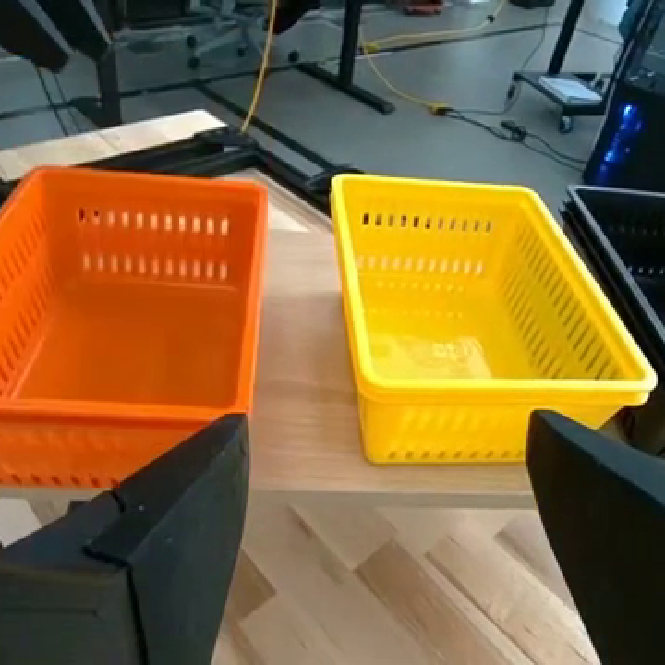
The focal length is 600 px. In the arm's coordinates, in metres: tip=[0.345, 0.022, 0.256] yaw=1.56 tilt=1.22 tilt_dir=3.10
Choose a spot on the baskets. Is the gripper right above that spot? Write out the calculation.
Baskets: pixel (89, 314)
Going straight down, the gripper lands: below the image
Error right in the image ≈ -0.128 m
Error up in the image ≈ 0.162 m
Image right, in the arm's axes = (cos(yaw), sin(yaw)) = (cos(1.56), sin(1.56)) = (0.011, 1.000)
Image up, in the arm's axes = (-sin(yaw), cos(yaw)) = (-1.000, 0.011)
Move = error right × image right + error up × image up = -0.128 × (0.011, 1.000) + 0.162 × (-1.000, 0.011) = (-0.163, -0.126) m
Goal = tip + move = (0.345, 0.022) + (-0.163, -0.126) = (0.182, -0.104) m
Distance to move = √((-0.163)² + (-0.126)²) = 0.206 m
Lined up (within 0.02 m)? 0.206 ≥ 0.02, so no
